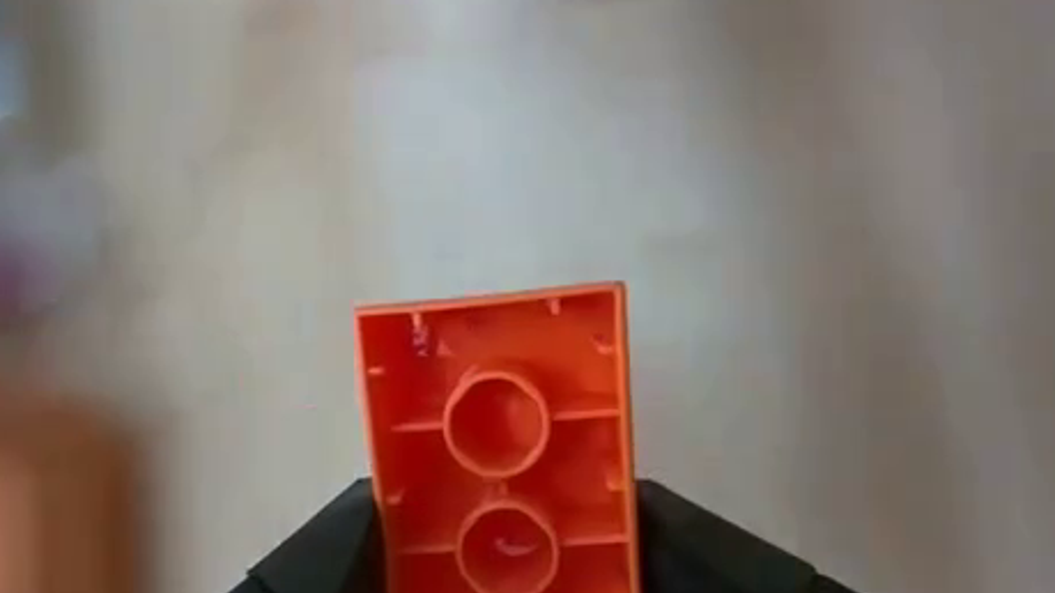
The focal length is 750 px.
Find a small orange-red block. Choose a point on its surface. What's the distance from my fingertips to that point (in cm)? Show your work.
Where the fingertips would meet: pixel (503, 518), depth ≈ 11.0 cm
Small orange-red block: pixel (497, 396), depth ≈ 9.2 cm
Forward = object depth - fingertip depth = 9.2 - 11.0 = -1.8 cm
Right of the fingertips ≈ -0.2 cm
Down from the fingertips ≈ -1.8 cm
Distance = √(forward² + right² + down²) = √((-1.8)² + (-0.2)² + (-1.8)²) = 2.6 cm
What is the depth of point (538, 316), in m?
0.093
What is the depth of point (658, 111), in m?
0.185
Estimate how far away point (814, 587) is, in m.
0.071
